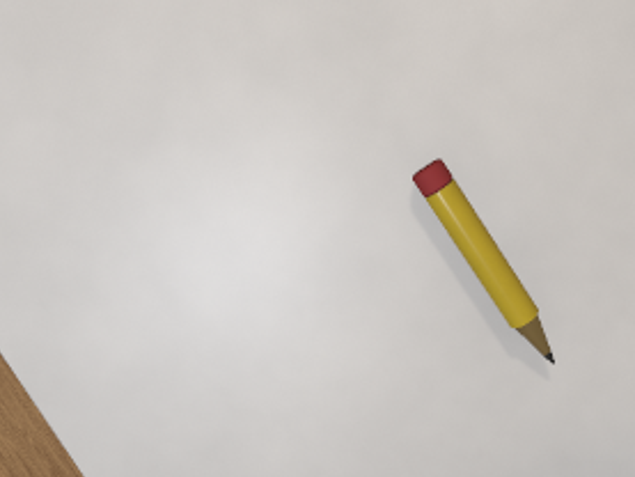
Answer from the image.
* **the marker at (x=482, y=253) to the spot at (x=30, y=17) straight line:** 8 inches
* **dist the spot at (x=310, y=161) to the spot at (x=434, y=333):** 3 inches
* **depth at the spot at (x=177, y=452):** 11 inches
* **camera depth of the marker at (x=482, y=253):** 9 inches
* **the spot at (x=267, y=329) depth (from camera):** 10 inches
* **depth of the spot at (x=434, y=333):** 10 inches
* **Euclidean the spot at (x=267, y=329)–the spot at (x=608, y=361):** 6 inches
